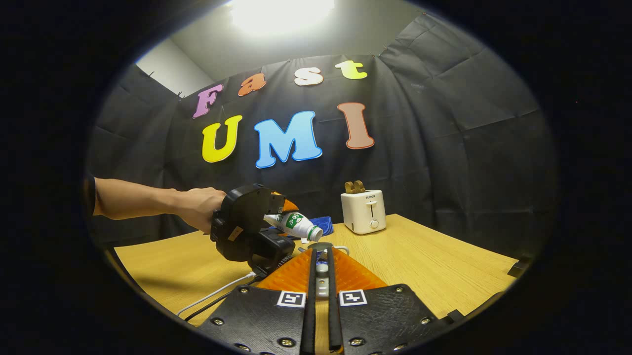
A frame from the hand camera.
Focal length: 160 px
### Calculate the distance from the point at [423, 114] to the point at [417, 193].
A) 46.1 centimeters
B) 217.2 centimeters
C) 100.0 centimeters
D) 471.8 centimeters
A) 46.1 centimeters

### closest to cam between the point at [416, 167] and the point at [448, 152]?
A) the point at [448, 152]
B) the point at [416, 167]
A) the point at [448, 152]

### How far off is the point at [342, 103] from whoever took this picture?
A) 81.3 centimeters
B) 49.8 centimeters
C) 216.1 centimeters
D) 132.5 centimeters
A) 81.3 centimeters

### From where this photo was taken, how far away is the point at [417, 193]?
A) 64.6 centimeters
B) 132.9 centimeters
A) 64.6 centimeters

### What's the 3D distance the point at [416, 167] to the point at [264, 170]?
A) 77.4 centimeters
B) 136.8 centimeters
A) 77.4 centimeters

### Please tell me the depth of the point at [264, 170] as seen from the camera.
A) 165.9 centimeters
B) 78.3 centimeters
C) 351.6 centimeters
B) 78.3 centimeters

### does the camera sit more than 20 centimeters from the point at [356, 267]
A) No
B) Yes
A) No

